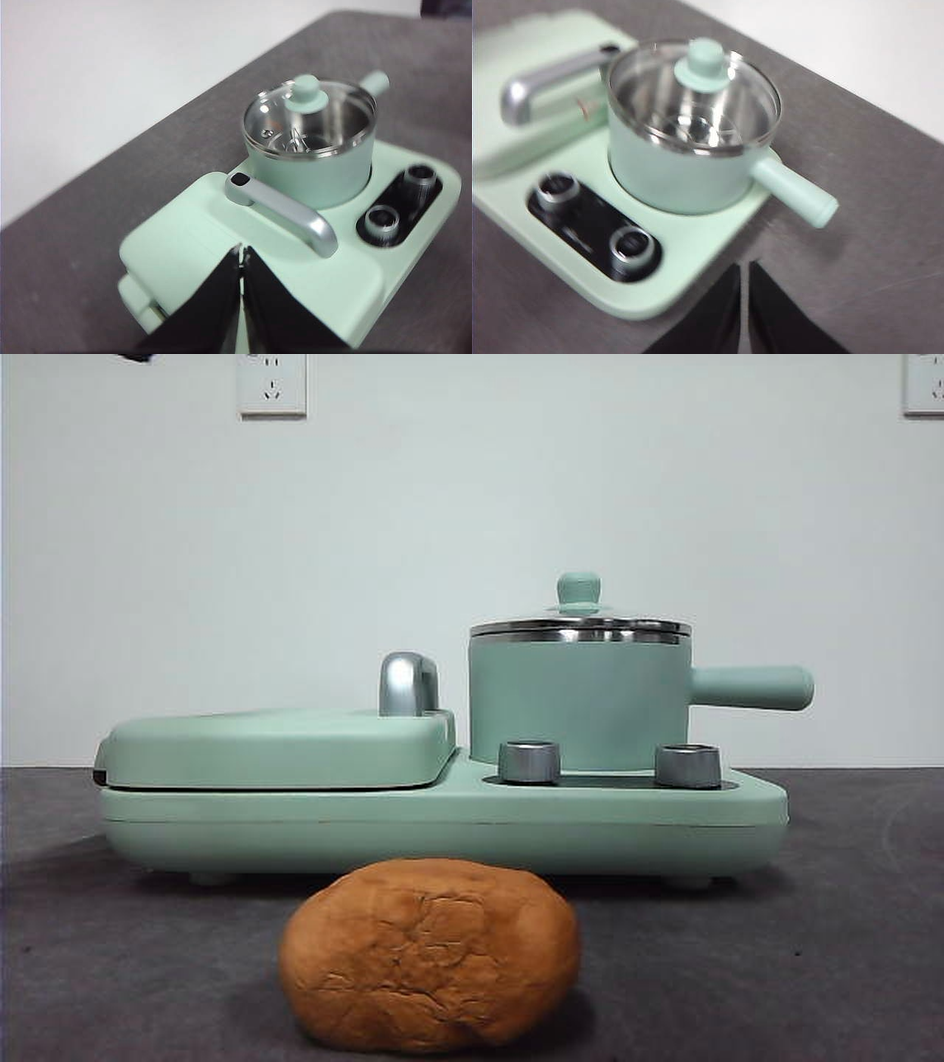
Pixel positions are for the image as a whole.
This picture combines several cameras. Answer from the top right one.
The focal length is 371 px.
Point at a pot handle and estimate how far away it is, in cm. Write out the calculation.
Pixel: (795, 193)
Edge pixels: (757, 161), (831, 217)
Apparent span = √((831 - 757)² + (217 - 161)²) = 93 px
Real span ≈ 8.1 cm
Depth = focal length × real span / apparent span = 371 × 8.1 / 93 = 32.3 cm
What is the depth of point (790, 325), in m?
0.082
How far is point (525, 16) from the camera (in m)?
0.584
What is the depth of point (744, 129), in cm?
39.1
